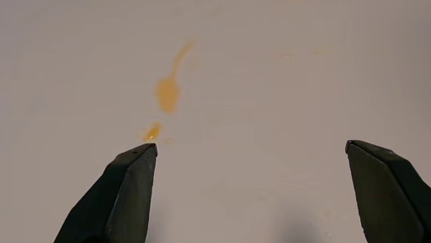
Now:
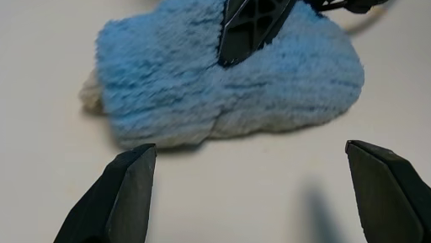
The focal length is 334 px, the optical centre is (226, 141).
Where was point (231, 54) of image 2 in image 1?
moved
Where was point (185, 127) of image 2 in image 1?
moved
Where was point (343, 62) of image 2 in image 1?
moved
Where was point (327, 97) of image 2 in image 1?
moved
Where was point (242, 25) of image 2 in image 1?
moved
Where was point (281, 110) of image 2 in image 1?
moved
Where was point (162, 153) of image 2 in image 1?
hidden
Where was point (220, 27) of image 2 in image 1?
moved
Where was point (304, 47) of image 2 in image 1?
moved
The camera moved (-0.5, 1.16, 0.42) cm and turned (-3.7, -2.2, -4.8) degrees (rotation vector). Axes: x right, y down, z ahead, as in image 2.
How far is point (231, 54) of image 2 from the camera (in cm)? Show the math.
Same point in image 1: it moved, so can't triangulate
Depth by eye ≈ 16.7 cm
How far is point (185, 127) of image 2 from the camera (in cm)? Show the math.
Same point in image 1: it moved, so can't triangulate
Depth by eye ≈ 17.6 cm
